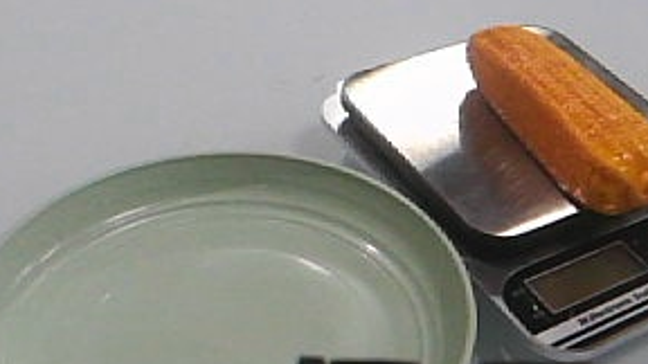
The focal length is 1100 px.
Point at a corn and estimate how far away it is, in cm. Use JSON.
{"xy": [590, 140], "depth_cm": 46.1}
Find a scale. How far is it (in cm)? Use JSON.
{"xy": [579, 277], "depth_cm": 46.7}
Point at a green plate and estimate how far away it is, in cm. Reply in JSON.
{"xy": [136, 331], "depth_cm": 44.5}
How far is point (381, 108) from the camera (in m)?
0.528
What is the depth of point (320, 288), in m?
0.473
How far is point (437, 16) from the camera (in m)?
0.683
